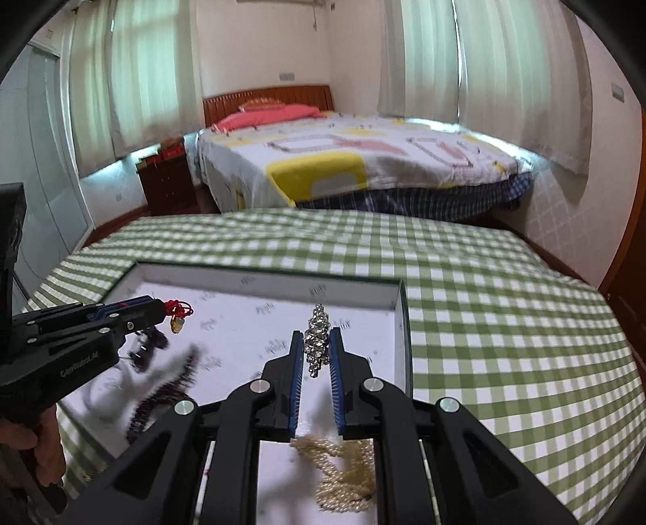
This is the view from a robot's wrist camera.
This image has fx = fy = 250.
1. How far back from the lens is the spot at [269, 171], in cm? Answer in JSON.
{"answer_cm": 43}
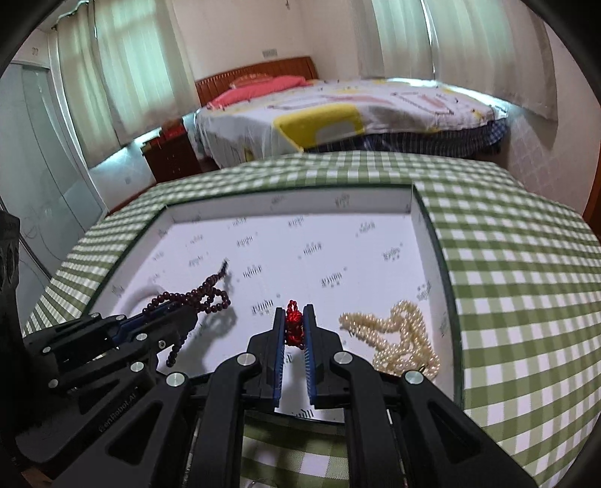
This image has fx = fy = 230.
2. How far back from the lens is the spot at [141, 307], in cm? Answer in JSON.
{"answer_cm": 21}
